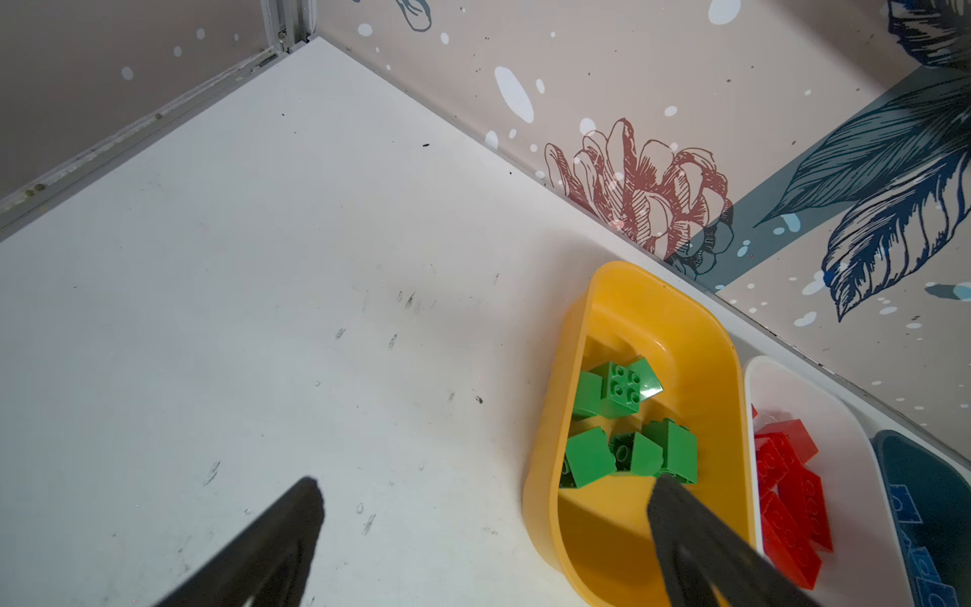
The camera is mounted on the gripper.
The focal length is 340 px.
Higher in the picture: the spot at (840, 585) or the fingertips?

the fingertips

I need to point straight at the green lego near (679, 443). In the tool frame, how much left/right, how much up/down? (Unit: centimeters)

16.9 centimeters right, then 14.8 centimeters down

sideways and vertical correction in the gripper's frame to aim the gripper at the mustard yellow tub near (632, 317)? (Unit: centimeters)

15.9 centimeters right, then 9.1 centimeters down

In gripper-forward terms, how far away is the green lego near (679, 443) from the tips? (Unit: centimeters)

about 14.4 centimeters

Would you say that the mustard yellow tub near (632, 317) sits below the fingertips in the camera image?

no

